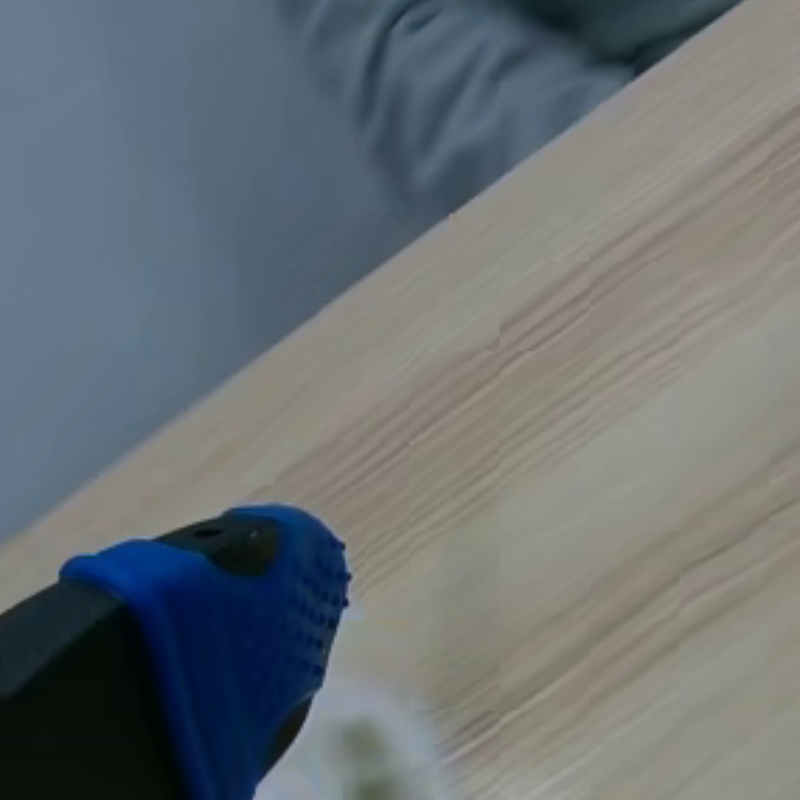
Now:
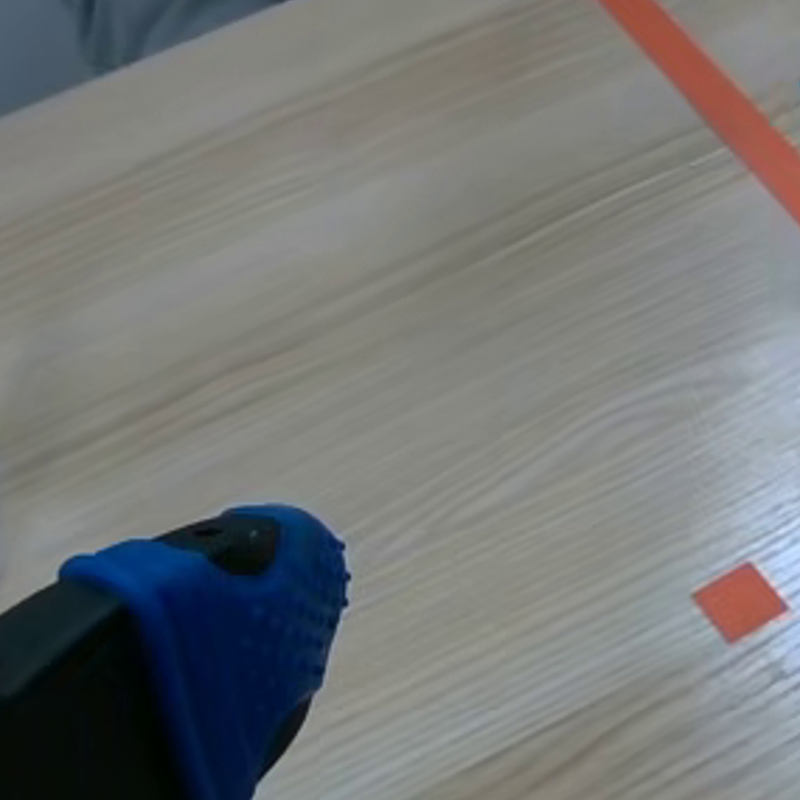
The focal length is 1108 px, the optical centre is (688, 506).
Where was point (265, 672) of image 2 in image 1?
on the gripper
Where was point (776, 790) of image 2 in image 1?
out of view
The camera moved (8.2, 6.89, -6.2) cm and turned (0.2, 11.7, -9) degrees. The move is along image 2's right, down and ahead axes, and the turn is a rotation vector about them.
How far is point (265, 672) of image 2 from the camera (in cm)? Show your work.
Match in image 1: it moves with the camera, so can't triangulate
Depth by eye: about 9.7 cm
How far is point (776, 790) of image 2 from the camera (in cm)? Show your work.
Match in image 1: out of view, so can't triangulate
Depth by eye: about 27.7 cm
